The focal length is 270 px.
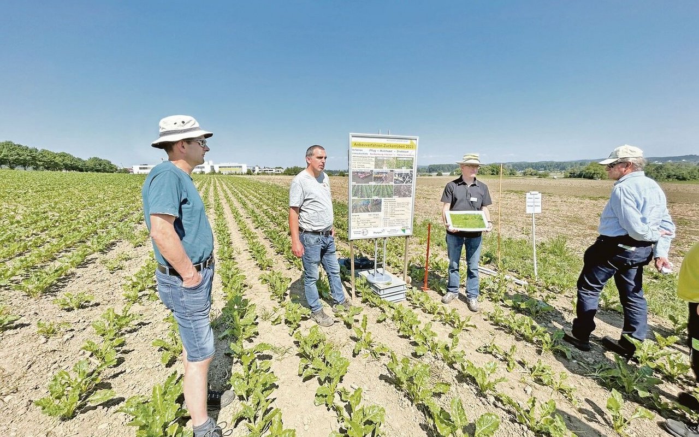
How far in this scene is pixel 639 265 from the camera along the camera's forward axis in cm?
337

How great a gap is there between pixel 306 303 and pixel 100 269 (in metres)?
5.44

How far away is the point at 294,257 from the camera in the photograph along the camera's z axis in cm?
761

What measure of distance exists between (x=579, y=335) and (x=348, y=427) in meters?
3.45

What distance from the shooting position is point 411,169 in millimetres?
5086

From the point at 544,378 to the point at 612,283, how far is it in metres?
3.96

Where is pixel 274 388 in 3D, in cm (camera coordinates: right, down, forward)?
(-88, 198, 319)

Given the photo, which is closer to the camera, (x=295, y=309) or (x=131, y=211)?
(x=295, y=309)

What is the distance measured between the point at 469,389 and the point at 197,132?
386 cm

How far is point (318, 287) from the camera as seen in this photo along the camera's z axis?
564 centimetres

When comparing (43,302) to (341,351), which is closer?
(341,351)

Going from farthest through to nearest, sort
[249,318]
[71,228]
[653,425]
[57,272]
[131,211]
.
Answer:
[131,211], [71,228], [57,272], [249,318], [653,425]

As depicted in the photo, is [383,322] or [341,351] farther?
[383,322]

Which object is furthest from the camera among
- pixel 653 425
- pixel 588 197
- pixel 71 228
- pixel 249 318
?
pixel 588 197

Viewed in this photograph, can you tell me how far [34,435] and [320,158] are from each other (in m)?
4.10

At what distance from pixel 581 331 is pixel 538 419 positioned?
1.71 meters

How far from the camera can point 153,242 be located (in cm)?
208

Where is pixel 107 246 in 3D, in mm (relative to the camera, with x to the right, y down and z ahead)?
(-7389, 860, 8367)

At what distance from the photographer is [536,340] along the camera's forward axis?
4.06 meters

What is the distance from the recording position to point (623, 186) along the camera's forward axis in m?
3.24

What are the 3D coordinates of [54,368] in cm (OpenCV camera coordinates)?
(-368, 188, 342)

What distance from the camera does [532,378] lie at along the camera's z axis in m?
3.36

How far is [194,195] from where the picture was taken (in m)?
2.22
